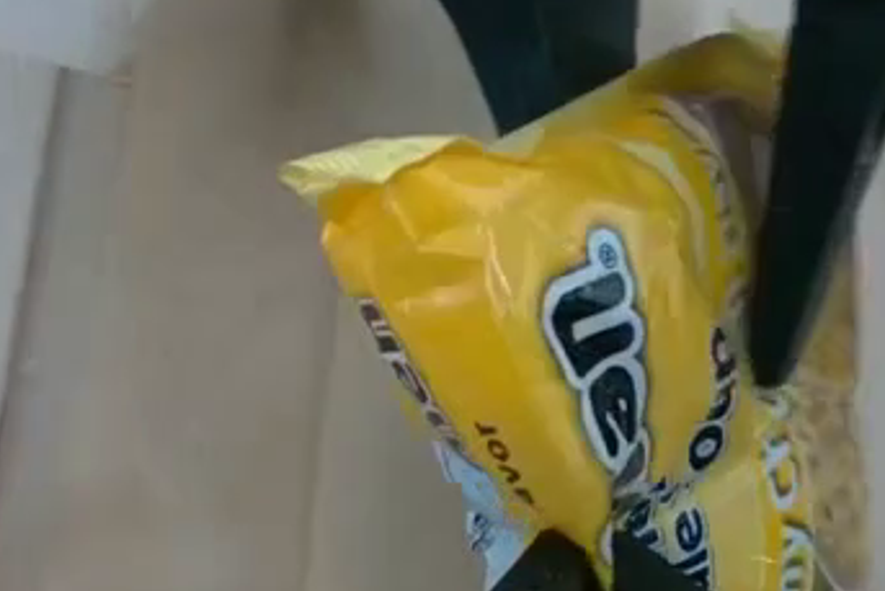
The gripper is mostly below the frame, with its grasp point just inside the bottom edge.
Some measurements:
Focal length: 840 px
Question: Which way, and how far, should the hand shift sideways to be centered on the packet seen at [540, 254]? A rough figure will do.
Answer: left by 7mm

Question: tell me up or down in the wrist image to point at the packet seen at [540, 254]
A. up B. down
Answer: A. up

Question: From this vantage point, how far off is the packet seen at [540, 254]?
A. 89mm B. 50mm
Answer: A. 89mm

